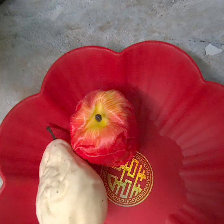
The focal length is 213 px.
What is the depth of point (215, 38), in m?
0.267
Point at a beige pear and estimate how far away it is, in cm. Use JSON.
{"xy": [70, 194], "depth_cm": 17.3}
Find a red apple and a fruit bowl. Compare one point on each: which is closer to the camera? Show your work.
Red apple: at (102, 127), depth ~ 18.2 cm
Fruit bowl: at (213, 151), depth ~ 21.8 cm
Comparison: 18.2 < 21.8
Answer: red apple
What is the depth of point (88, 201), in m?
0.178
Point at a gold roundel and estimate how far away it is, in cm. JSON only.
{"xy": [128, 180], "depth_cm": 24.0}
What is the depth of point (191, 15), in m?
0.273
